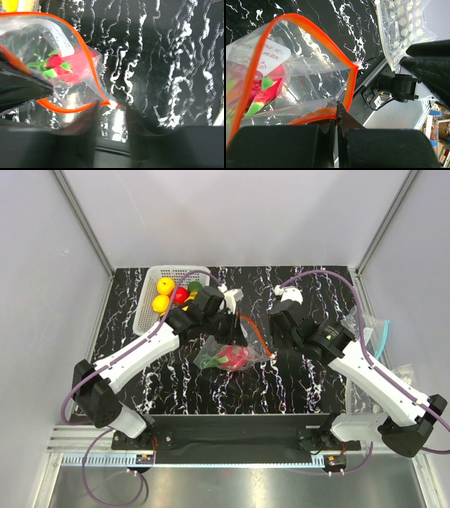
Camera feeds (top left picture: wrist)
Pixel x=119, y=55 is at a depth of thirty-nine centimetres.
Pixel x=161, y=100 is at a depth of thirty-nine centimetres.
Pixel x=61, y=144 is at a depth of five centimetres.
